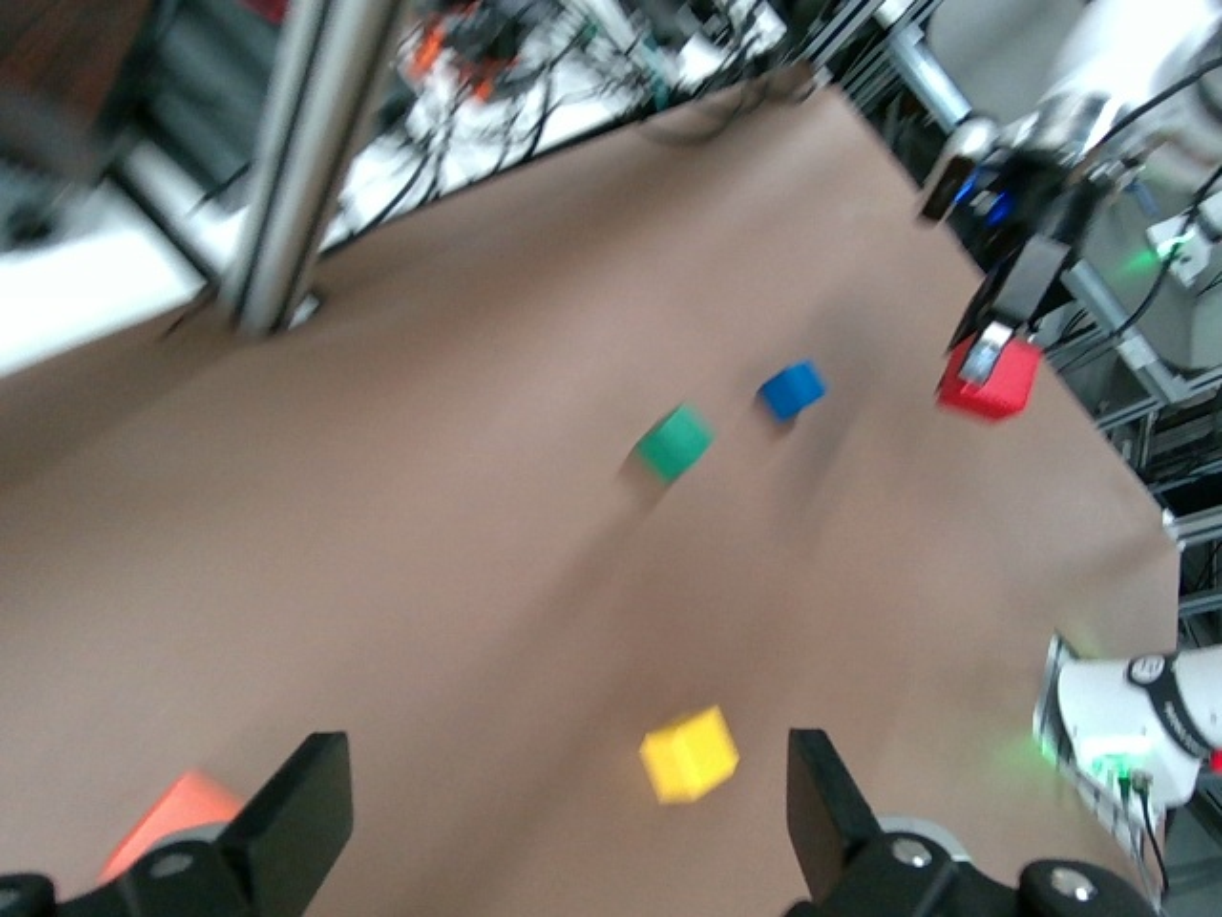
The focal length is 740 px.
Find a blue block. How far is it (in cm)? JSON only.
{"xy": [795, 386], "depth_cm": 87.6}
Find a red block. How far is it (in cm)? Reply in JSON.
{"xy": [999, 400], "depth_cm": 54.1}
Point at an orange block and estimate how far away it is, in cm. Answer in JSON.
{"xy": [197, 801], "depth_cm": 40.7}
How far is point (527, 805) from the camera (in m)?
0.552
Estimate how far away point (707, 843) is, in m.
0.623
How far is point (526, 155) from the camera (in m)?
0.839
